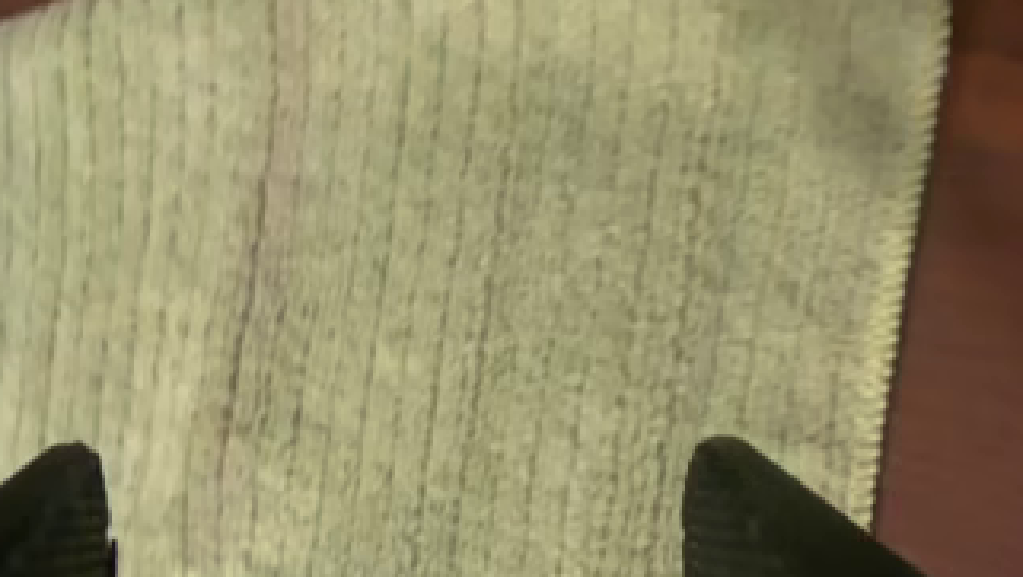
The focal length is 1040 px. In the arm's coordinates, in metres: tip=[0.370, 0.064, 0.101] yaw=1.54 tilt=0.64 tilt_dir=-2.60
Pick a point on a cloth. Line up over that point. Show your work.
Cloth: pixel (387, 221)
Spot straight below the gripper: (598, 382)
Error right in the image ≈ -0.043 m
Error up in the image ≈ 0.030 m
Image right, in the arm's axes = (cos(yaw), sin(yaw)) = (cos(1.54), sin(1.54)) = (0.031, 1.000)
Image up, in the arm's axes = (-sin(yaw), cos(yaw)) = (-1.000, 0.031)
Move = error right · image right + error up · image up = -0.043 · (0.031, 1.000) + 0.030 · (-1.000, 0.031) = (-0.031, -0.042) m
Goal = tip + move = (0.370, 0.064) + (-0.031, -0.042) = (0.339, 0.022) m
Distance to move = √((-0.031)² + (-0.042)²) = 0.052 m
Lined up already (within 0.02 m)? 0.052 ≥ 0.02, so no
